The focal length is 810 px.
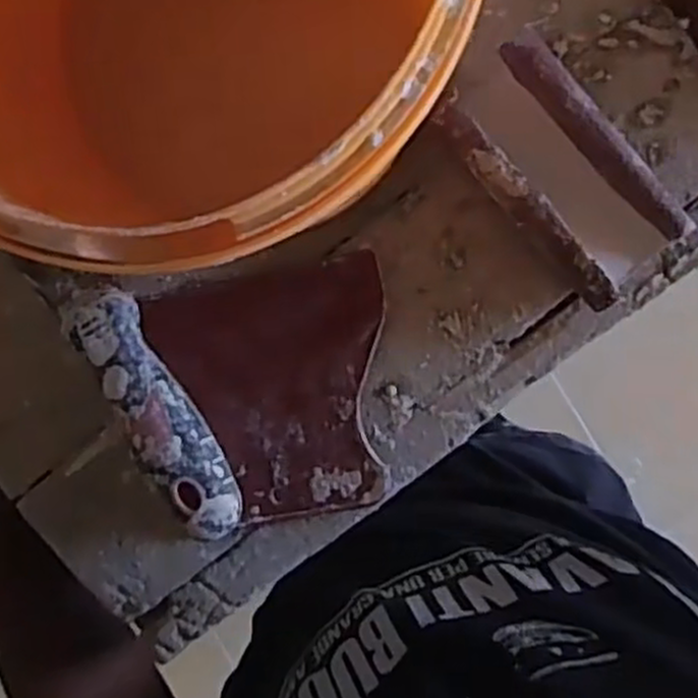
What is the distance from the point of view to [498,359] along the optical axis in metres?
0.34

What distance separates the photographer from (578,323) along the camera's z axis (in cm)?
33.0

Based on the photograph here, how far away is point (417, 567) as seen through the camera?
419 millimetres

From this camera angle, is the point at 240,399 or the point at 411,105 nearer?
the point at 411,105

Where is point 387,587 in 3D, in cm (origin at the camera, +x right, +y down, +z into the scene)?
(1.9, 12.0, 40.8)

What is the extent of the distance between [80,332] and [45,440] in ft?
0.19

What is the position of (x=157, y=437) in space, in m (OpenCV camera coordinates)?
(-0.075, 0.035, 0.320)

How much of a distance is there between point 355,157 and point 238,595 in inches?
9.02

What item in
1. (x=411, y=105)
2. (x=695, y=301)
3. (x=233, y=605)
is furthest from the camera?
(x=695, y=301)

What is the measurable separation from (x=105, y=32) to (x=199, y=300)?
0.375 ft

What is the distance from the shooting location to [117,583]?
1.169ft

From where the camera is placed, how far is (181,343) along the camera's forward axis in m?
0.34

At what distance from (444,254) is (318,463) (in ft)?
0.33

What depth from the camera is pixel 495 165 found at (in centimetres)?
30.4

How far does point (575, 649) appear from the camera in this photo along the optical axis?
1.027 feet

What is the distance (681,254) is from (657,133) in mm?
49

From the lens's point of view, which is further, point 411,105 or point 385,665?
point 385,665

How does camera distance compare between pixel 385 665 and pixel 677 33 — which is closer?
pixel 677 33

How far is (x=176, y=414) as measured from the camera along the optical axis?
12.71 inches

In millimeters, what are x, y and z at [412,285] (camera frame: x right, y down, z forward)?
(26, -26, 337)

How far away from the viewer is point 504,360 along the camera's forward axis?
1.097 ft

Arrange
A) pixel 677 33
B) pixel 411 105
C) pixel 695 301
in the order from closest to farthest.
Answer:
pixel 411 105 → pixel 677 33 → pixel 695 301

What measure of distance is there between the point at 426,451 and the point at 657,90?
6.77 inches
